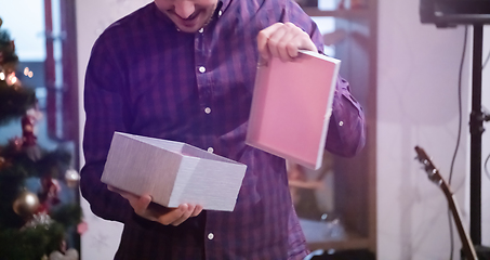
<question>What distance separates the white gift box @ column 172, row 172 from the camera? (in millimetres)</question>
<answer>Depth: 1046 millimetres.</answer>
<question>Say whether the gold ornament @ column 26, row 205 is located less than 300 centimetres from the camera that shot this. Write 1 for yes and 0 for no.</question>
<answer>1</answer>
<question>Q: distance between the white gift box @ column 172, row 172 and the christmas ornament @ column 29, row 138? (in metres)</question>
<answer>approx 0.64 metres</answer>
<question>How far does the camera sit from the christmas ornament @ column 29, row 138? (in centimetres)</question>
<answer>The christmas ornament @ column 29, row 138 sits about 153 centimetres away.</answer>
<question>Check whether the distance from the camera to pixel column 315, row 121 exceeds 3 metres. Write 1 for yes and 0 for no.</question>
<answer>0</answer>
